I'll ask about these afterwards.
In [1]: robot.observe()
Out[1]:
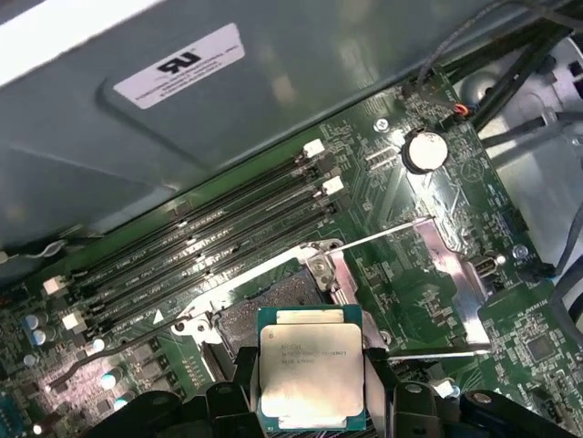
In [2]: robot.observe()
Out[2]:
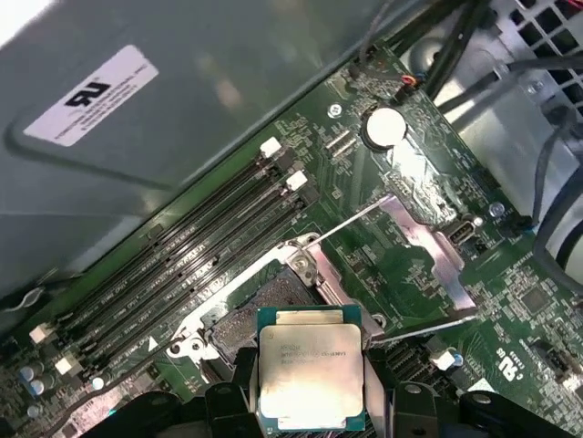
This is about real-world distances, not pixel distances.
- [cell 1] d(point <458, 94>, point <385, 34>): 10.6 cm
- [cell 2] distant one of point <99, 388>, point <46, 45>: Point <99, 388>
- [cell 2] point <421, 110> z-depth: 19.2 cm
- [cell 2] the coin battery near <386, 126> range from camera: 18.6 cm
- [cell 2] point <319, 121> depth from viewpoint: 19.2 cm
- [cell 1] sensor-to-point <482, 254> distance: 19.4 cm
